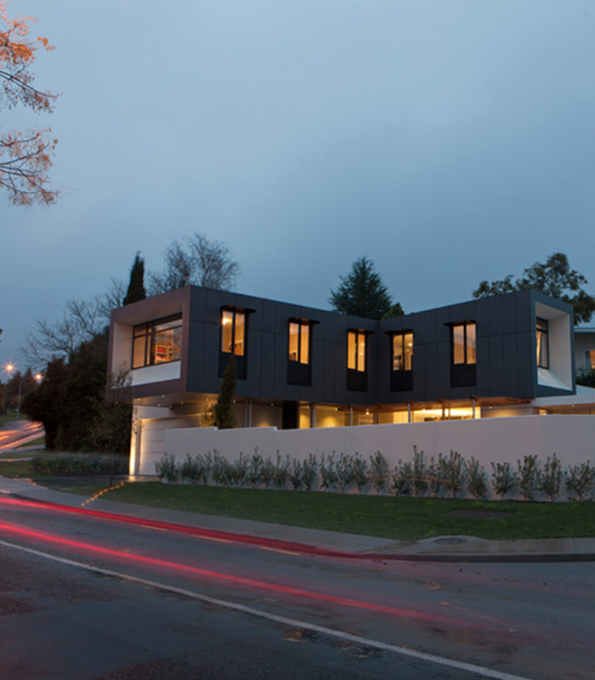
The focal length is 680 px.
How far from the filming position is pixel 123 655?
219 inches

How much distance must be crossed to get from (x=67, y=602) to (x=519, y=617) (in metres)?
4.88

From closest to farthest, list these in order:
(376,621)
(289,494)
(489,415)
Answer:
(376,621) < (289,494) < (489,415)

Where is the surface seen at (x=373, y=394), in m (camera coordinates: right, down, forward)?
(4.00, 2.88, 35.62)

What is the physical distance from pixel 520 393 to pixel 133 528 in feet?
64.5

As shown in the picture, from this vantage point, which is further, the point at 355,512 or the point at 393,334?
the point at 393,334

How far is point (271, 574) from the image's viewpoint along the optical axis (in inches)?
382

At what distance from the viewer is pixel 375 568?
1068 centimetres

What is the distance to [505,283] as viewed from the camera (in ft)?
187

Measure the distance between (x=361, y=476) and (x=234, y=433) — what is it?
6.53 m

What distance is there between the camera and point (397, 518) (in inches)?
605

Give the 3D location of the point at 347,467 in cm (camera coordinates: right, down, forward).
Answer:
(149, 381, 2033)

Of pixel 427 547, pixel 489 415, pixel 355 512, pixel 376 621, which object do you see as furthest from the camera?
pixel 489 415

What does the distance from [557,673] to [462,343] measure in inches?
1075

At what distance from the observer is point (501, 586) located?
901cm

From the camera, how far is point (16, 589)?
26.4 feet

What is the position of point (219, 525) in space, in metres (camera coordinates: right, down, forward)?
(-1.77, 4.22, 15.40)

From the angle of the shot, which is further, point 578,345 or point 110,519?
point 578,345

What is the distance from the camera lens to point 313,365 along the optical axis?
3322cm

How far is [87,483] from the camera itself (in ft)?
93.7

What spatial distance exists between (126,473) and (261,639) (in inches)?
1271

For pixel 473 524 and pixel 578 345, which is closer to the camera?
pixel 473 524

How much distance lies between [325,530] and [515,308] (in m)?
18.7
